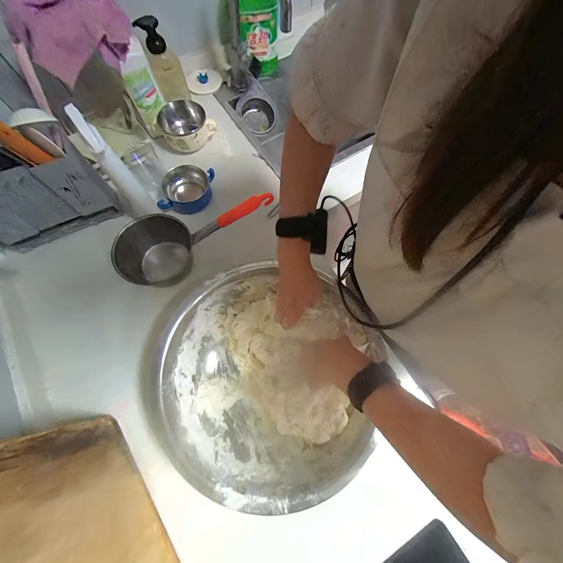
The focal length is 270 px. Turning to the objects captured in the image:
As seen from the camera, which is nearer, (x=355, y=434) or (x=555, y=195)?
(x=555, y=195)

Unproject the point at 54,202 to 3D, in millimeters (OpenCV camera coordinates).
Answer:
(-478, -166, 567)

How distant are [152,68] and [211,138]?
207 mm

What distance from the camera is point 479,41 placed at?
0.521 ft

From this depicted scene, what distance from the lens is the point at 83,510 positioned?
35.8 centimetres

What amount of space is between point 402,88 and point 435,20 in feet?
0.12

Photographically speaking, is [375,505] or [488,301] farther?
[375,505]

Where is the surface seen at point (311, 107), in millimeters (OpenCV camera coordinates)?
(34, -197, 305)

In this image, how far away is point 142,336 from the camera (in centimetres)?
69.7

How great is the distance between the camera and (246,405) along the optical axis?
52.8 centimetres

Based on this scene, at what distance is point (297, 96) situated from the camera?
0.995 feet

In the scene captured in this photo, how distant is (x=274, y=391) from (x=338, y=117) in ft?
1.33

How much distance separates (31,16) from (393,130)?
25.02 inches

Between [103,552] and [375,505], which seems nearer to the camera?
[103,552]

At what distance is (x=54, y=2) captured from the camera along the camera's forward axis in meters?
0.46

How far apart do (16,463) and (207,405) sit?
258mm

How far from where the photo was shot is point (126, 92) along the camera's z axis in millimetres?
629

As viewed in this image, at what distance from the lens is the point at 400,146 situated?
221 mm

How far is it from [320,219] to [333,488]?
1.292 ft

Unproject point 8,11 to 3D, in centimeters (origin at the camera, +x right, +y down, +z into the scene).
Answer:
(-43.2, -42.8, 42.8)

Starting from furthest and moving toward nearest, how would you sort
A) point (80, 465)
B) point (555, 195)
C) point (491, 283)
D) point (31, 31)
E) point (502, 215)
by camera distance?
point (31, 31) → point (80, 465) → point (491, 283) → point (502, 215) → point (555, 195)

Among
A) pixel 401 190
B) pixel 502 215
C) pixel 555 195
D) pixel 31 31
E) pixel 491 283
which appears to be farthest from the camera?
pixel 31 31

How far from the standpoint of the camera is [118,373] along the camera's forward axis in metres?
0.64
